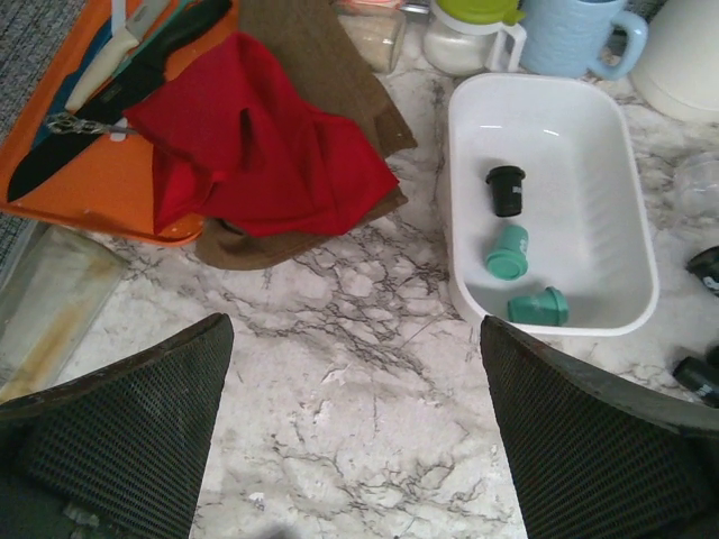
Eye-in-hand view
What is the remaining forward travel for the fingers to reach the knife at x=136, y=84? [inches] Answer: 14.1 in
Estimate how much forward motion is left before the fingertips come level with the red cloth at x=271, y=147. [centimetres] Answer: 17.5 cm
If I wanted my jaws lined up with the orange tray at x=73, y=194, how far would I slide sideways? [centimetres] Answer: left: 26.5 cm
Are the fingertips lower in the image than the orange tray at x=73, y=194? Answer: yes
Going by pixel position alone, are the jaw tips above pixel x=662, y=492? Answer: yes
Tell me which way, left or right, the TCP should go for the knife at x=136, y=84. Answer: left
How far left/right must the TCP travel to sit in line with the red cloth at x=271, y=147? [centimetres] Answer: left: 5.4 cm
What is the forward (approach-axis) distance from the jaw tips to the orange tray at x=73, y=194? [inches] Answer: 9.4 in
